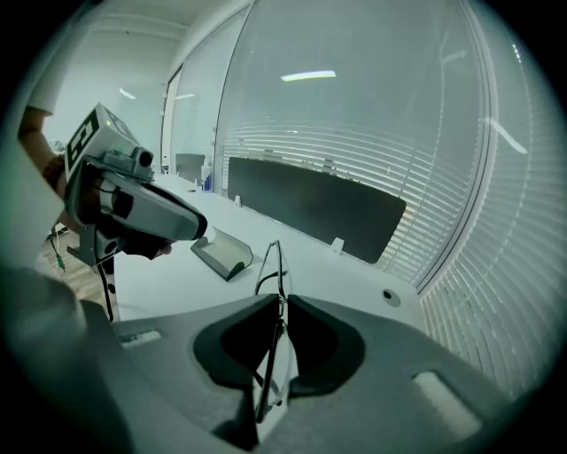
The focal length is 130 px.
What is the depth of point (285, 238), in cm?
50.8
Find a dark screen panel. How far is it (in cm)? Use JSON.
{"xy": [314, 214], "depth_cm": 49.6}
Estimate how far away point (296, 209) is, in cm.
53.5
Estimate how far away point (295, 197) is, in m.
0.521
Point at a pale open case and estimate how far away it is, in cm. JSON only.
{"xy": [221, 255], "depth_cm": 35.1}
